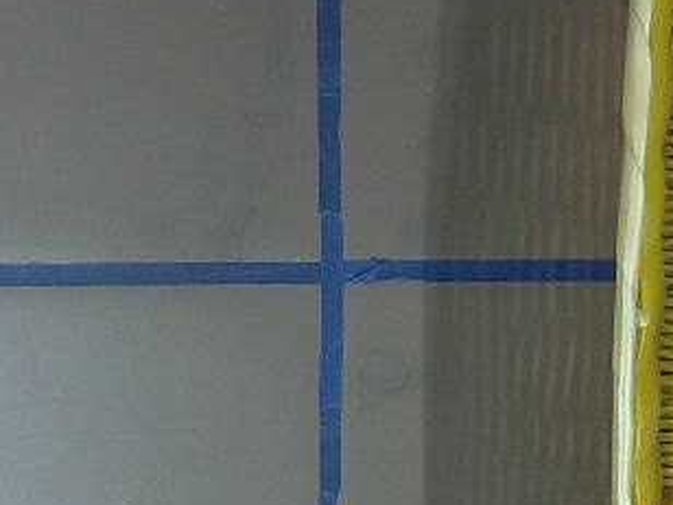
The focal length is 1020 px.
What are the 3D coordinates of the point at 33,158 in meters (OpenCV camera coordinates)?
(-0.131, -0.040, 0.444)

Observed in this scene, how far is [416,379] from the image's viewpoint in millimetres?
458

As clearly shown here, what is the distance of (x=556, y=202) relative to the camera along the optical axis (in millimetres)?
456

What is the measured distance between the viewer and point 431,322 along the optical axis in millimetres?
457

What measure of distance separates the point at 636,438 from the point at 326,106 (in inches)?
7.50

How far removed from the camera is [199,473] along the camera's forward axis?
0.46 m

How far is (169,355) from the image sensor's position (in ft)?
1.49

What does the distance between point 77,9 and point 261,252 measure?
12.7 cm

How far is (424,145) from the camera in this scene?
45.1cm

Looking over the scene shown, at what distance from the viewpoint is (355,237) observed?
0.45 meters

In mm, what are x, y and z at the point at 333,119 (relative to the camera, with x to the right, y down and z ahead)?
(-1, -57, 449)

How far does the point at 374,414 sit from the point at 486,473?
0.195ft

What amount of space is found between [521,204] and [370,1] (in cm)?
10.9

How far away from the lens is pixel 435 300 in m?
0.46

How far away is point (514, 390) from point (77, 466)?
203 millimetres

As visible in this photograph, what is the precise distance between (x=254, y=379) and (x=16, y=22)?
0.18m

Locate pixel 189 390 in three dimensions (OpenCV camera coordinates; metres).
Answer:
(-0.067, 0.062, 0.455)

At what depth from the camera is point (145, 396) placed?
45.4 cm
